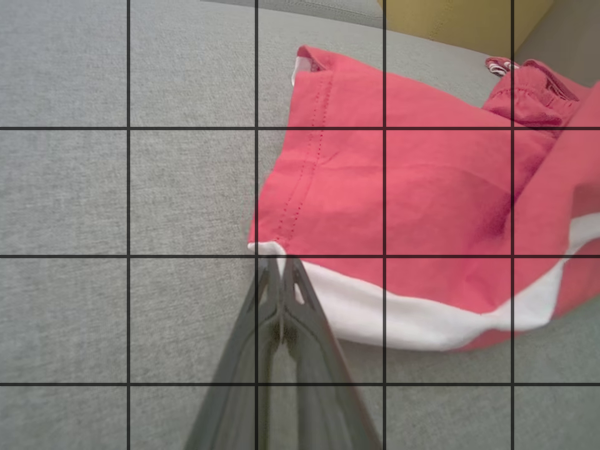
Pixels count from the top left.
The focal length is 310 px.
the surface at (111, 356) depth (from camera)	8.9 cm
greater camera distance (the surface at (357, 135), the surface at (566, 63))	the surface at (566, 63)
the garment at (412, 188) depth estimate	13.1 cm
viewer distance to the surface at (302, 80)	15.0 cm
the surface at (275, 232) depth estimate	11.9 cm
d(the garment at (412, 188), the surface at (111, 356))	12.7 cm
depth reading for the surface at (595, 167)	13.4 cm
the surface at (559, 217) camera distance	13.2 cm
